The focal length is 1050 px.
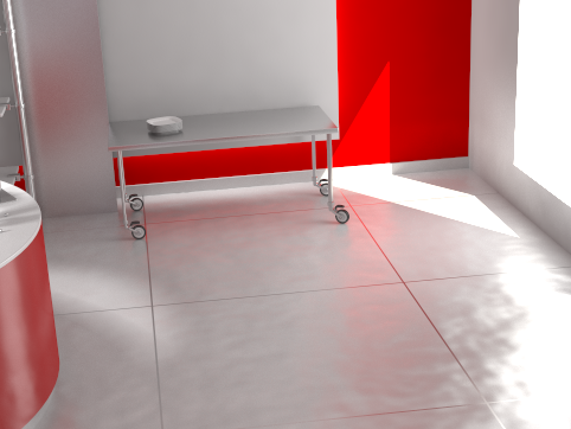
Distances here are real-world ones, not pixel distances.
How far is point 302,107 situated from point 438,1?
1.34 m

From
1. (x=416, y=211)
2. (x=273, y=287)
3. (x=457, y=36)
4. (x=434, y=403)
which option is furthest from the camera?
(x=457, y=36)

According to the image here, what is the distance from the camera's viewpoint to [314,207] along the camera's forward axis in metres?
7.70

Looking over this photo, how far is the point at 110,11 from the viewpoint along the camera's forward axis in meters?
7.40

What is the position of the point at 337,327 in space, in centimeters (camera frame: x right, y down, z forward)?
(28, 62, 573)

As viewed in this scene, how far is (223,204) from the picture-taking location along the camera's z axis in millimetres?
7865

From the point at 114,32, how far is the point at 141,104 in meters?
0.55

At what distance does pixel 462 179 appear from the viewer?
8203 millimetres

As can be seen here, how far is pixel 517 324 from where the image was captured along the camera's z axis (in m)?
5.69

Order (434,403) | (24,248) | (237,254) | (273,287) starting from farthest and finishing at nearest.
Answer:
(237,254), (273,287), (434,403), (24,248)

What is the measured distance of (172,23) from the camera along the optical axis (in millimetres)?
7498

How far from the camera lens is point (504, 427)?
468cm

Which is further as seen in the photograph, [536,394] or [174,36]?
[174,36]

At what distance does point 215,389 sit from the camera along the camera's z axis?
5.10 metres

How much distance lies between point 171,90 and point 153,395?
3.14 meters

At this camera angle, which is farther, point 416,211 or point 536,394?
point 416,211

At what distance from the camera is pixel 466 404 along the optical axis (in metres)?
4.88

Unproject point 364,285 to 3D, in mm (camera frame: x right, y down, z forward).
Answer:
(467, 421, 6281)

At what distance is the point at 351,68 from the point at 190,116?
1346 mm

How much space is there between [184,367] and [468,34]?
4042 mm

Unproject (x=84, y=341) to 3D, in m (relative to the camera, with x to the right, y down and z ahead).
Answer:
(-1.10, 0.69, 5.67)

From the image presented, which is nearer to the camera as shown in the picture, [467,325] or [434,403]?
[434,403]

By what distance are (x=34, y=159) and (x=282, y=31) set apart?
2.02 m
